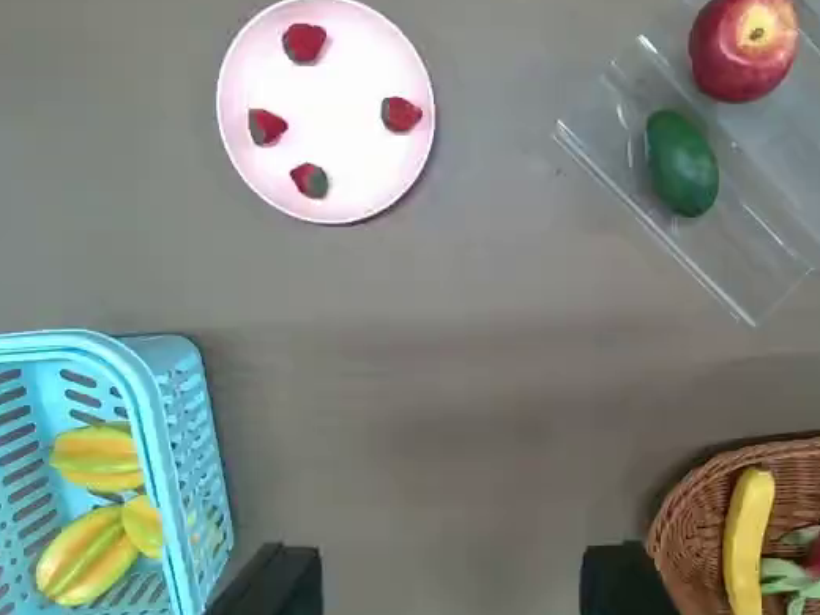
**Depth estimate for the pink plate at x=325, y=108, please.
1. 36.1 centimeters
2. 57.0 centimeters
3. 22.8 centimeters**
2

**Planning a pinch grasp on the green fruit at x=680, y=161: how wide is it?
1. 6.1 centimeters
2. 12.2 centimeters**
1

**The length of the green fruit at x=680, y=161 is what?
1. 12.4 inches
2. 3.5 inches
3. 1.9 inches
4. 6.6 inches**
2

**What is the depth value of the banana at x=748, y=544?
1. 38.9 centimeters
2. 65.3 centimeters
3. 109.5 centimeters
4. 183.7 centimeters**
2

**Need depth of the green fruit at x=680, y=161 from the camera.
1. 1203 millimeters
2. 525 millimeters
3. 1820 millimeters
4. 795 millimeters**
2

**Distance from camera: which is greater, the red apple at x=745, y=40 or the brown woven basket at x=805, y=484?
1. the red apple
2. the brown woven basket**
2

